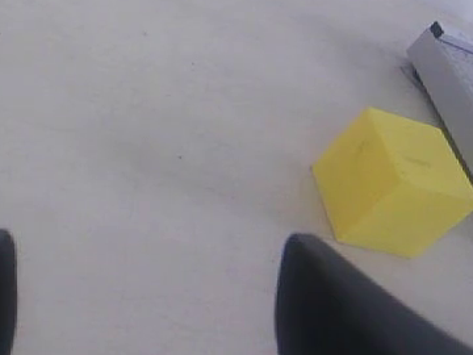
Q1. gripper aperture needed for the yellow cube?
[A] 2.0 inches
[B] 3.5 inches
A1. B

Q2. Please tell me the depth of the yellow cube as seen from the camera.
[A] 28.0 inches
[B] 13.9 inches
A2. B

